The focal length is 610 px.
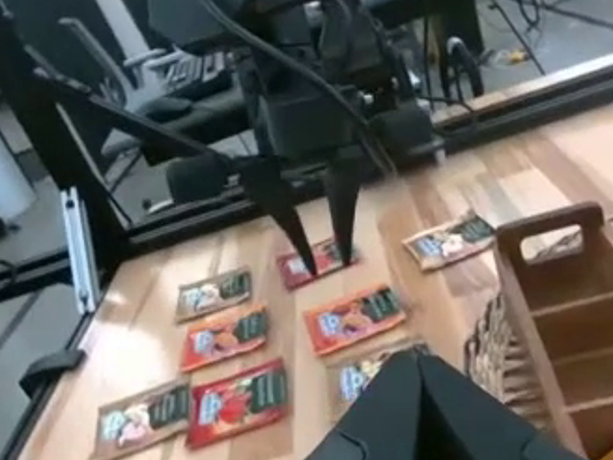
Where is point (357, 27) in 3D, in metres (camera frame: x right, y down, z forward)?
(0.054, -0.209, 0.641)

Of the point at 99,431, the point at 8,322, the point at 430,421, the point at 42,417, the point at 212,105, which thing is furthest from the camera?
the point at 8,322

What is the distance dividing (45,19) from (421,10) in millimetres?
3023

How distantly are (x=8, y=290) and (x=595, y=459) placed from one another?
73.6 cm

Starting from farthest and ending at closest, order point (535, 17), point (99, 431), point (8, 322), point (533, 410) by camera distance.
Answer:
point (535, 17) > point (8, 322) > point (99, 431) > point (533, 410)

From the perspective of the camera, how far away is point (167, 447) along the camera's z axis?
1.407ft

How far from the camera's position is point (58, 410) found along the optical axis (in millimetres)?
521

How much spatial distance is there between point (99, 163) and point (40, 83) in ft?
0.379

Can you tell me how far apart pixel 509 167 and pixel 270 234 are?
0.892ft

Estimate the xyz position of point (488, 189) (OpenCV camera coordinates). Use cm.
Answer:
(18.5, -4.0, 60.7)

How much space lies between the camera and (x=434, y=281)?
0.496m

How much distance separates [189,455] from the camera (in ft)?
1.354

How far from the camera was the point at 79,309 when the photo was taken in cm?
67.9

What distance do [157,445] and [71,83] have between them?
433mm

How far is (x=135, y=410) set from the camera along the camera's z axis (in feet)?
1.567

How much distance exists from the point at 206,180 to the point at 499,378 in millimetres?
230

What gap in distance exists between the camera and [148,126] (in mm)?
713

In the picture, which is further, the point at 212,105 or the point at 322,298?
the point at 212,105

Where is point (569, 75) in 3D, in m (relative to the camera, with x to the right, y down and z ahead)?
(0.342, -0.200, 0.777)

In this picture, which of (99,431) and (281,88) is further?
(99,431)

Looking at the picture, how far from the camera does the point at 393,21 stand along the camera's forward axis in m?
1.086

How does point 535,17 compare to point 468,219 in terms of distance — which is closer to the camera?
point 468,219

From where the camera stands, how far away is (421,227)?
58.7cm
